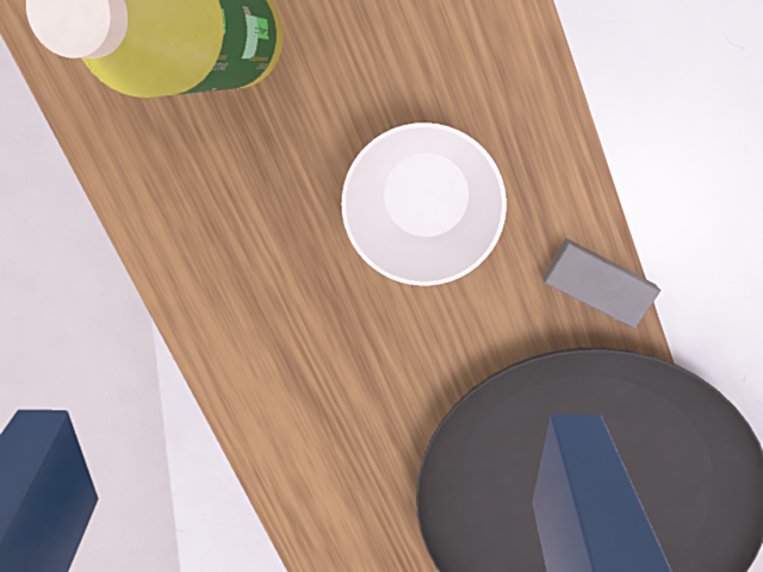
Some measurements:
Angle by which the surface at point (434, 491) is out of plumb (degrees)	59 degrees
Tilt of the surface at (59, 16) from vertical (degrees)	90 degrees
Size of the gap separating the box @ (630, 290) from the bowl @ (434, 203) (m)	0.050 meters
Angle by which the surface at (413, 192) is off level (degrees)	0 degrees
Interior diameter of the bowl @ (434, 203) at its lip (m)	0.085 meters
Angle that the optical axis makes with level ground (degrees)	71 degrees
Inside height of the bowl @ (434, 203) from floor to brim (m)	0.035 meters
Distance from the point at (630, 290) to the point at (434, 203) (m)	0.126 meters
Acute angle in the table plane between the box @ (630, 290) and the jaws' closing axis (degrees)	26 degrees
